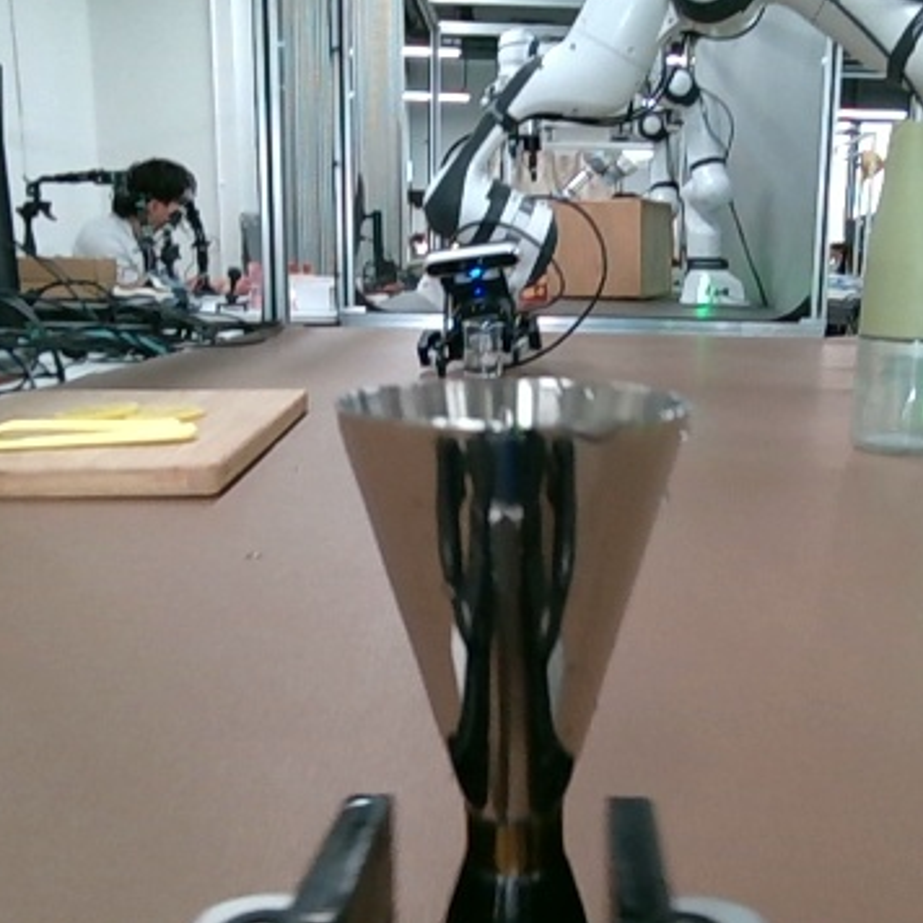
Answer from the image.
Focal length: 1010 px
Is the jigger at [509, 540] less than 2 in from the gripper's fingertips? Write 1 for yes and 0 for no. 0
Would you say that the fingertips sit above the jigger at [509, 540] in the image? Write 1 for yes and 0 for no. 0
